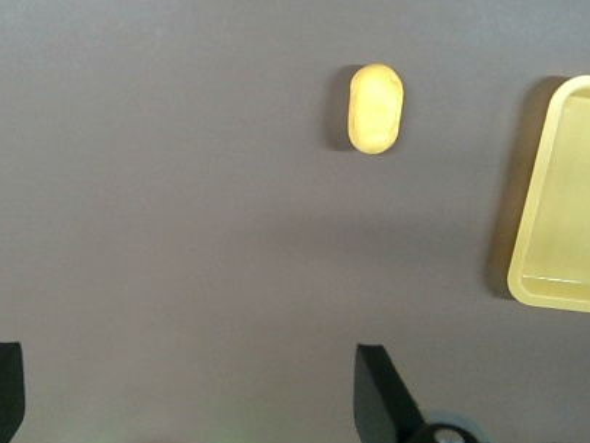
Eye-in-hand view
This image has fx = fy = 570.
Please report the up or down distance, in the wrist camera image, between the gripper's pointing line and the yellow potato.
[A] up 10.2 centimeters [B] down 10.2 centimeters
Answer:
[A]
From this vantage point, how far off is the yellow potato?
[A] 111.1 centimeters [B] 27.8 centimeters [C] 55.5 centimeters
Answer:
[C]
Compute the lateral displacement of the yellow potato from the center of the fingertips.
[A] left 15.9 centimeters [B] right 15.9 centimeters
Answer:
[B]
